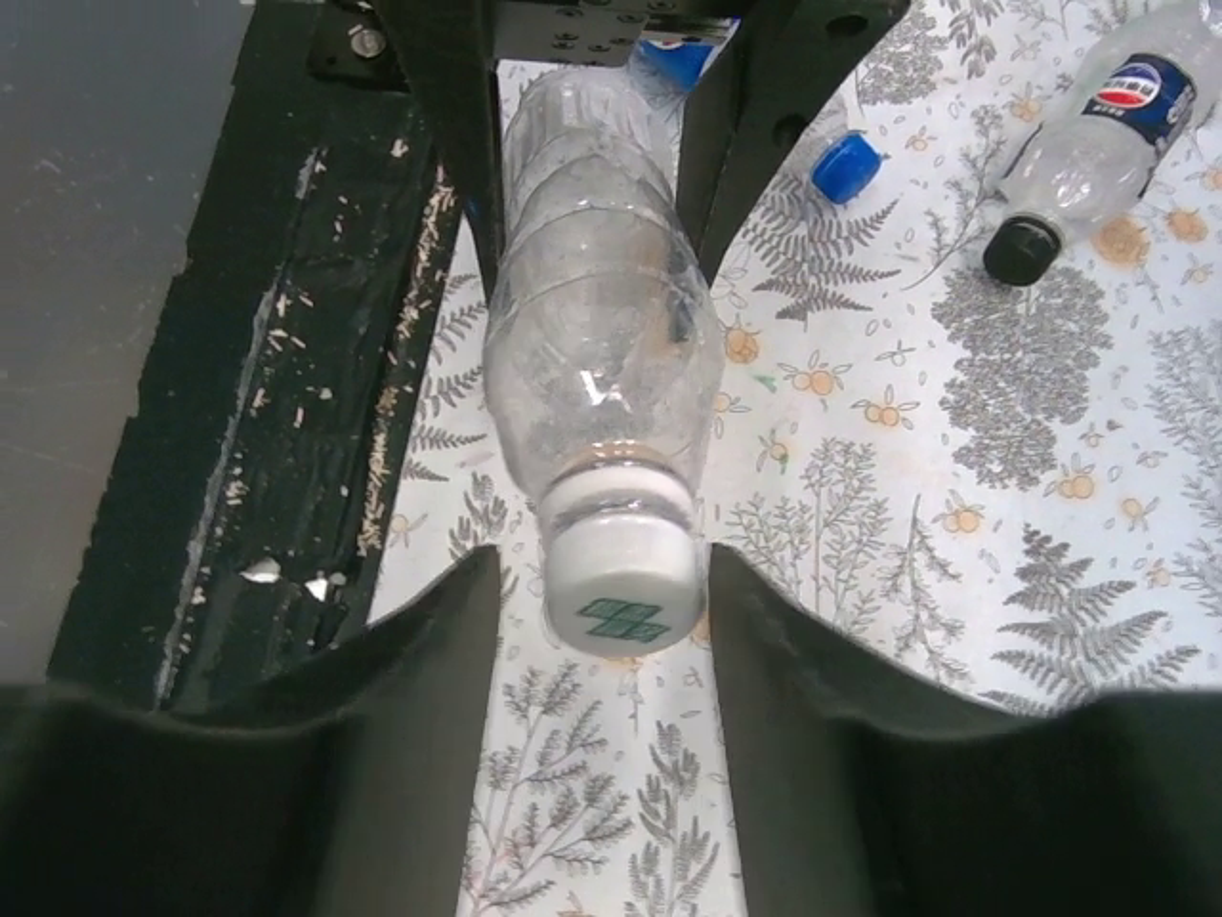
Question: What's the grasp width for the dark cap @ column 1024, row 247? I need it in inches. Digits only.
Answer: 1.2

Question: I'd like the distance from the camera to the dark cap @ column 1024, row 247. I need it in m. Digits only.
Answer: 0.353

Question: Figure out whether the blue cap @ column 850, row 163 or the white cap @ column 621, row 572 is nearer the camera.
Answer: white cap

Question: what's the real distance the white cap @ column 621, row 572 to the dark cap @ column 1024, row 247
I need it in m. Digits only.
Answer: 0.320

